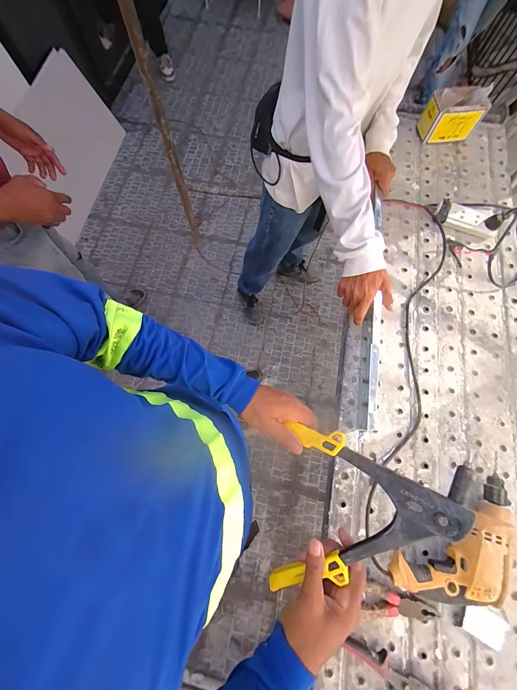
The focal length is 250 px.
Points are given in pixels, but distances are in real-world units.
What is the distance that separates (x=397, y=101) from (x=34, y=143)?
38.99 inches

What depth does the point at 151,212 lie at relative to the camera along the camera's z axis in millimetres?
1852

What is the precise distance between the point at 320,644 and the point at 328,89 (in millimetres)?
769

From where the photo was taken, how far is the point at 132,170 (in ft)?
6.276

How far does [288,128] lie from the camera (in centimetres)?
64.0

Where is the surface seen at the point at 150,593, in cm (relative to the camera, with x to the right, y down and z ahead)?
(-7.5, 17.1, 17.4)

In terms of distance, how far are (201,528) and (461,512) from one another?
0.900 ft

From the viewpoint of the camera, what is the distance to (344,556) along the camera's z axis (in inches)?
12.01

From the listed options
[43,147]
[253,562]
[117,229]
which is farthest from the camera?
[117,229]

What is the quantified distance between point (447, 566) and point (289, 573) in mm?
317

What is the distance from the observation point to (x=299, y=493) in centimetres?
126.4

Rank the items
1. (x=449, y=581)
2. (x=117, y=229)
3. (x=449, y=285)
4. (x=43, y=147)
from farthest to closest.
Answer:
(x=117, y=229), (x=43, y=147), (x=449, y=285), (x=449, y=581)

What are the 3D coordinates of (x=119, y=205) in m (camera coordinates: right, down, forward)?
(-1.019, -1.019, 1.853)

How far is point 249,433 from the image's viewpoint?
4.497 ft

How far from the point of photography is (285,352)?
1508mm

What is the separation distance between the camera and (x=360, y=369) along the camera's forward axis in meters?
0.572

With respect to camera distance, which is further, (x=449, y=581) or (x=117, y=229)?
(x=117, y=229)

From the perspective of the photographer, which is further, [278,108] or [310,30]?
[278,108]

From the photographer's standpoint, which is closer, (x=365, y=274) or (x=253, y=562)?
(x=365, y=274)

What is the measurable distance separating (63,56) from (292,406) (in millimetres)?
2302

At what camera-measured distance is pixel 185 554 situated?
208mm

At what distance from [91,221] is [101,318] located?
6.345 ft

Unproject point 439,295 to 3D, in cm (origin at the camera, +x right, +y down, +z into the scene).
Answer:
(44.3, -12.1, 61.9)
